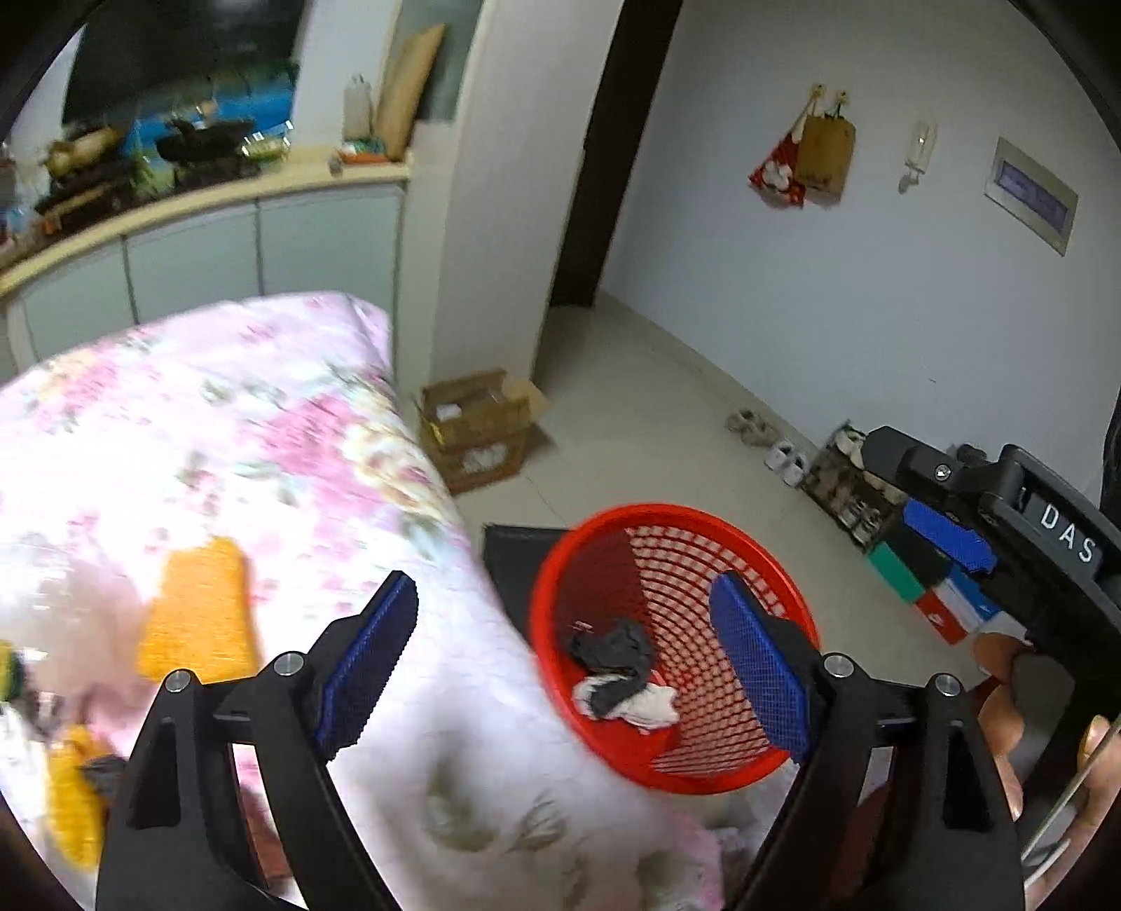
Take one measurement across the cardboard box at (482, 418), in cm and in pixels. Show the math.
Real size ≈ 29.3 cm
Edges: (469, 375), (501, 478)
Apparent size = sqrt((501 - 469)^2 + (478 - 375)^2) = 108 px
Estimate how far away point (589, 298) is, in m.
2.346
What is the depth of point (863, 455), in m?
0.130
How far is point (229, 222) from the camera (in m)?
0.646
